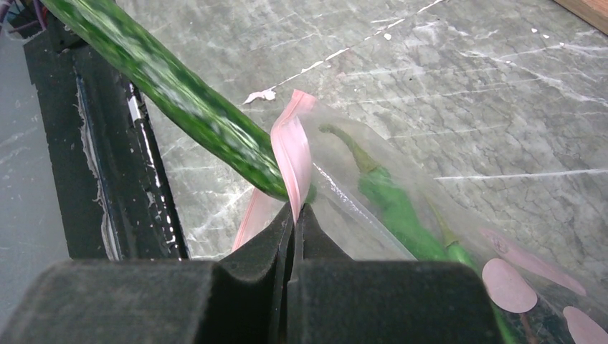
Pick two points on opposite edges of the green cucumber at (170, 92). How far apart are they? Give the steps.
True size ≈ 2.7 cm
Edge pixels: (158, 107), (190, 70)
Size in the image = √((190 - 158)² + (107 - 70)²) = 49 px
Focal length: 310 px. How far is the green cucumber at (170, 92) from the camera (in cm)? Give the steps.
Distance = focal length × true size / size in the image = 310 × 2.7 / 49 = 17.1 cm
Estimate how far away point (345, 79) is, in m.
0.292
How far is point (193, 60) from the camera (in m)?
0.336
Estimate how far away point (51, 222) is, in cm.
32.8
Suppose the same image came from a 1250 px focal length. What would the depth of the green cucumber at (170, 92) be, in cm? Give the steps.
Distance = focal length × true size / size in the image = 1250 × 2.7 / 49 = 68.9 cm
